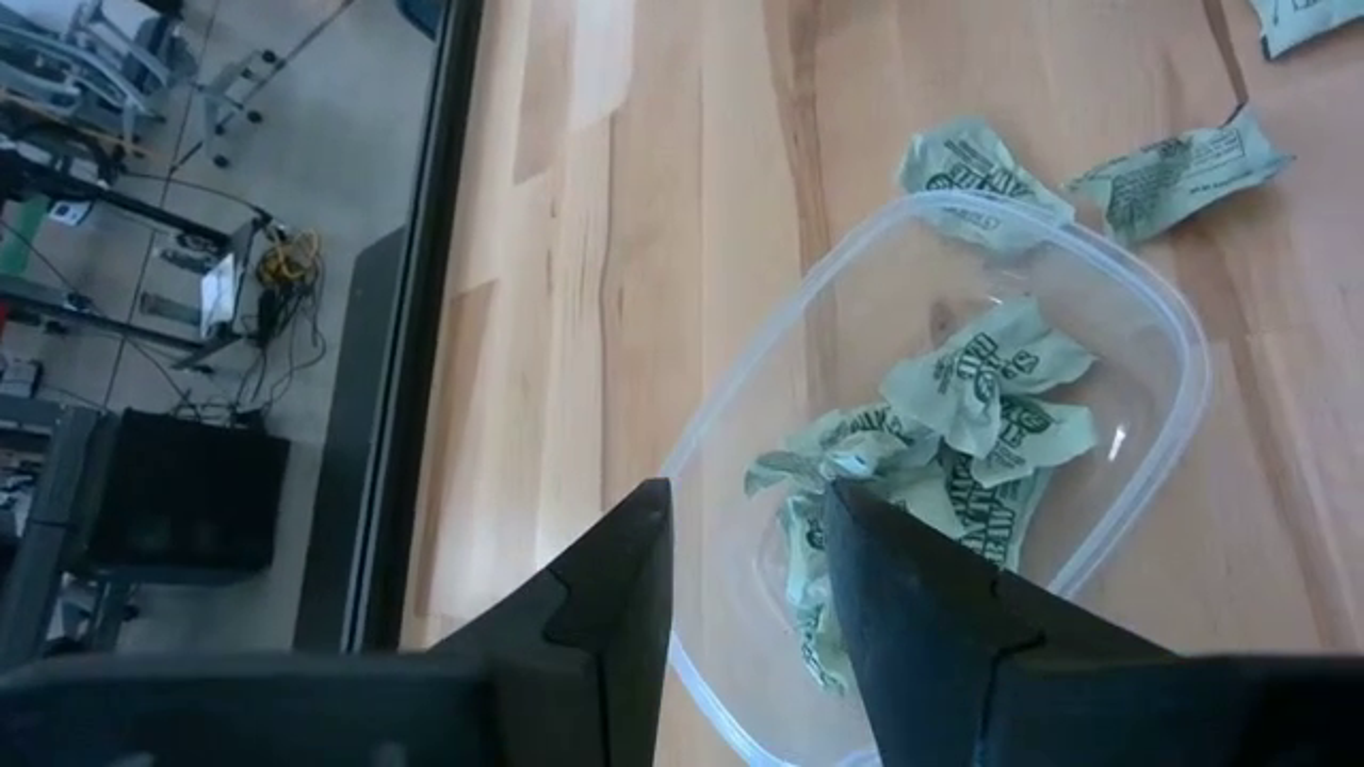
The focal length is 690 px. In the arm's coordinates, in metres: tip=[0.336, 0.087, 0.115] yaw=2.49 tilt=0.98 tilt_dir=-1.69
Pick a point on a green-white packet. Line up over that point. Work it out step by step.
Green-white packet: at (1158, 184)
Where the gripper would land: (965, 596)
Error right in the image ≈ 0.070 m
Error up in the image ≈ 0.094 m
Image right, in the arm's axes = (cos(yaw), sin(yaw)) = (cos(2.49), sin(2.49)) = (-0.795, 0.606)
Image up, in the arm's axes = (-sin(yaw), cos(yaw)) = (-0.606, -0.795)
Move = error right · image right + error up · image up = 0.070 · (-0.795, 0.606) + 0.094 · (-0.606, -0.795) = (-0.113, -0.032) m
Target = tip + move = (0.336, 0.087) + (-0.113, -0.032) = (0.223, 0.055) m
Distance to move = √((-0.113)² + (-0.032)²) = 0.117 m
Lined up already (within 0.02 m)? 0.117 ≥ 0.02, so no
